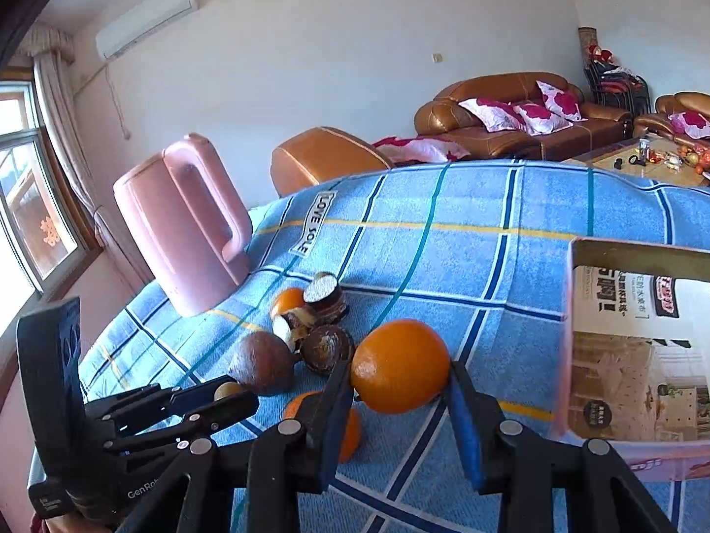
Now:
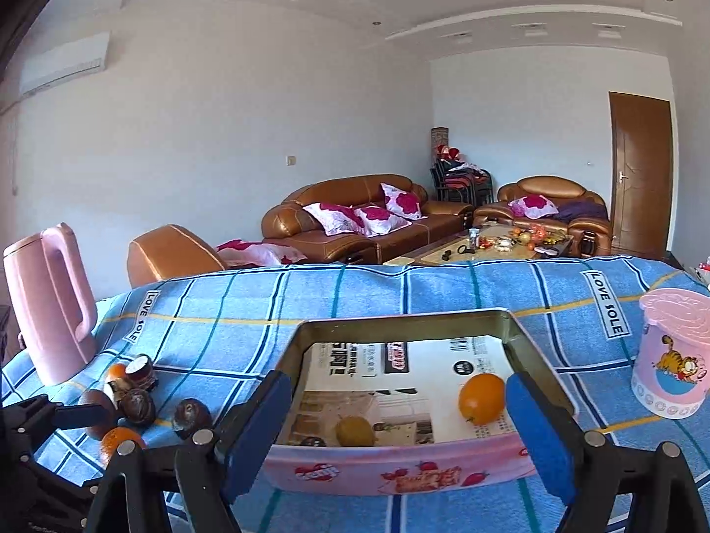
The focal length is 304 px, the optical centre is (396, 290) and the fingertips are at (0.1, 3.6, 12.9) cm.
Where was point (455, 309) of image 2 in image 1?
out of view
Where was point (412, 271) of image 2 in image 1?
[665, 189]
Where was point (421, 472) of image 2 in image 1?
out of view
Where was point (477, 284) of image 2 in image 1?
out of view
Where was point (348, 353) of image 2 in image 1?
[615, 283]
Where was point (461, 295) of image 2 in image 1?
out of view
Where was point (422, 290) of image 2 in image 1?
[681, 215]
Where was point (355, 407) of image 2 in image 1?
[637, 360]
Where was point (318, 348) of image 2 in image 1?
[582, 273]
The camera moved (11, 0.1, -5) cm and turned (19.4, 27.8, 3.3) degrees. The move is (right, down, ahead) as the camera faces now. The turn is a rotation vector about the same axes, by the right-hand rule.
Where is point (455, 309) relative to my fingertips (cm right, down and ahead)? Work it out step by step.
Match in image 1: out of view, so can't triangulate
Depth by eye ≈ 31.5 cm
Right of the camera = (x - centre x) × depth / focal length = (455 - 396) × 31.5 / 304 = 6.1 cm
Down from the camera = (y - centre y) × depth / focal length = (309 - 290) × 31.5 / 304 = 2.0 cm
From the fingertips = (right, down, depth) - fingertips = (6.1, 2.0, 31.5) - (0.1, 3.6, 12.9) = (6.0, -1.6, 18.6) cm
Would the fingertips close on that exact spot? no
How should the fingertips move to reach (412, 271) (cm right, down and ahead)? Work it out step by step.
Match in image 1: (665, 189)
Lens distortion: too large to triangulate
Depth by eye ≈ 35.3 cm
Right of the camera = (x - centre x) × depth / focal length = (412 - 396) × 35.3 / 304 = 1.9 cm
Down from the camera = (y - centre y) × depth / focal length = (271 - 290) × 35.3 / 304 = -2.2 cm
From the fingertips = (right, down, depth) - fingertips = (1.9, -2.2, 35.3) - (0.1, 3.6, 12.9) = (1.8, -5.8, 22.4) cm
Would the fingertips close on that exact spot? no
